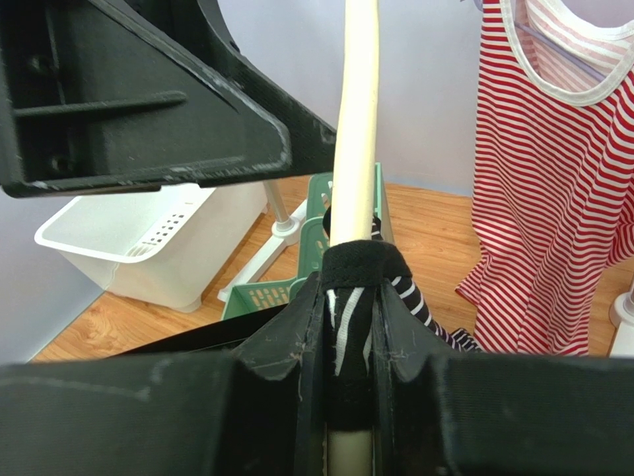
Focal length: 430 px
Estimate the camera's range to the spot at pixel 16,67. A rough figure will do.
5 in.
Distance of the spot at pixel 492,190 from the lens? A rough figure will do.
23 in.
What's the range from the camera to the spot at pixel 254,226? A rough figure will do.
35 in.
